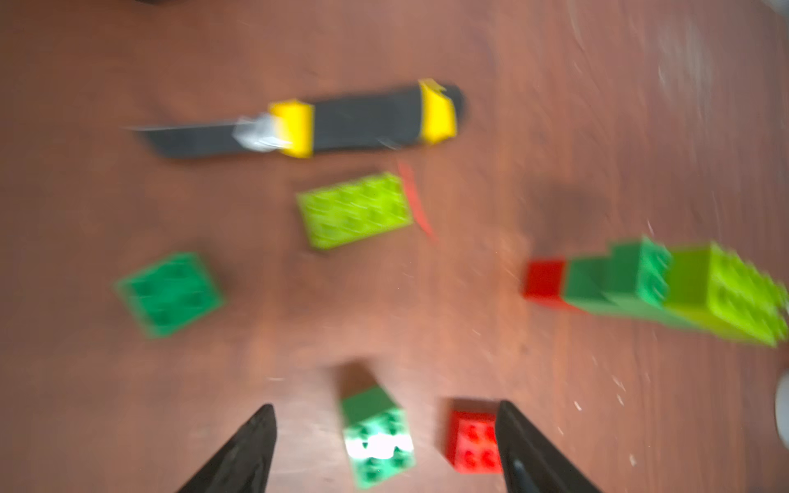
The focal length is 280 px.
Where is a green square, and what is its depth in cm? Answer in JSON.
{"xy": [377, 435], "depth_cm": 15.1}
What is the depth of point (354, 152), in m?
0.199
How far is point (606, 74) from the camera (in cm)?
29.5
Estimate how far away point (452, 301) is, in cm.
21.7
